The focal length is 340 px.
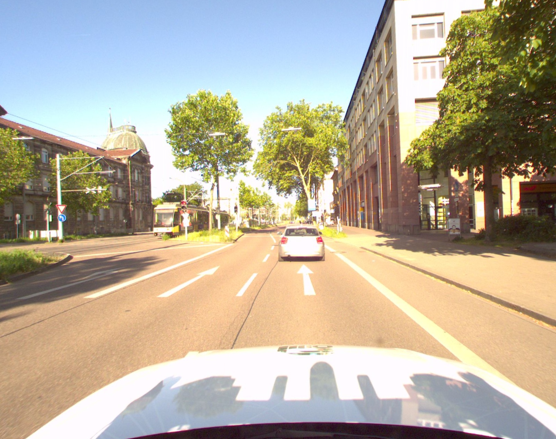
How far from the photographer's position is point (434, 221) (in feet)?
112

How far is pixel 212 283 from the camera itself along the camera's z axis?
337 inches

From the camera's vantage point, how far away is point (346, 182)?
6251cm

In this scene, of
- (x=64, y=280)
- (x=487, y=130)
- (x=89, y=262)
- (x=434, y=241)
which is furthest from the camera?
(x=434, y=241)

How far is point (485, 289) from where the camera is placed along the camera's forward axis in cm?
647

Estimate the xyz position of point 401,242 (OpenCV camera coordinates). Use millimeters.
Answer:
(7279, 1334, 19306)

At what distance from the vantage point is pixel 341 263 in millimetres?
11794

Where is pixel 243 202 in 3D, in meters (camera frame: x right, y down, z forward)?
(-5.84, -3.00, 59.20)

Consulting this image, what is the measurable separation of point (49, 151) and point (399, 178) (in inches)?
2217

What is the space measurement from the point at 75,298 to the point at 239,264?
224 inches

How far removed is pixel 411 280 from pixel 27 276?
10910 millimetres

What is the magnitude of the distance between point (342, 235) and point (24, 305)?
23.6m

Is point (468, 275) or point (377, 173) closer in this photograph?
point (468, 275)

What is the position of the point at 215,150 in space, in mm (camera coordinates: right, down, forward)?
(-5680, -6333, 31829)

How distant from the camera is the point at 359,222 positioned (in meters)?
48.6

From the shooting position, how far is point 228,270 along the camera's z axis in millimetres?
10962

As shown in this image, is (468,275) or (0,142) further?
(0,142)

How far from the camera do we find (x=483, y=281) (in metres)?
7.22

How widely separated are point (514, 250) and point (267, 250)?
11335mm

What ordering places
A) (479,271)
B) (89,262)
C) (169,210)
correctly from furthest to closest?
(169,210) > (89,262) > (479,271)

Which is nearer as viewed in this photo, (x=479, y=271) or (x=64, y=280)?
(x=479, y=271)

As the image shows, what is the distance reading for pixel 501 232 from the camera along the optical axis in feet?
54.6

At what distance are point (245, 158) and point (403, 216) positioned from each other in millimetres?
14812
